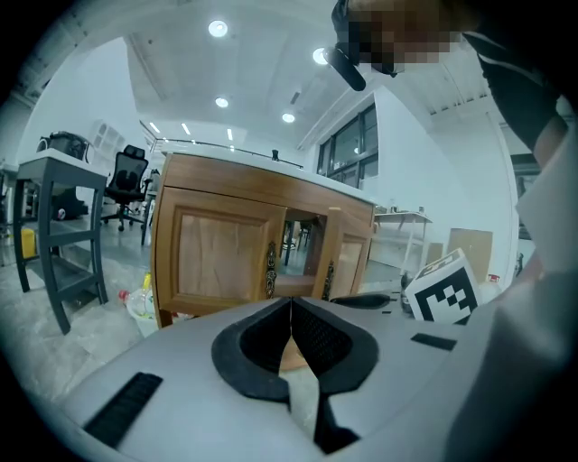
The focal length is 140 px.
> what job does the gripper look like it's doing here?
It's facing a wooden cabinet's doors, probably to open or close one.
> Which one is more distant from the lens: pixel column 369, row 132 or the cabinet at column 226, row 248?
Pixel column 369, row 132.
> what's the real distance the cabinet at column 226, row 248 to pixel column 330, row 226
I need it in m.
0.211 m.
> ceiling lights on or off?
on
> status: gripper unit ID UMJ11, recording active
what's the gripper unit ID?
UMJ11
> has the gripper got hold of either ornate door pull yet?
No, both pulls are still out beyond the gripper's fingers.
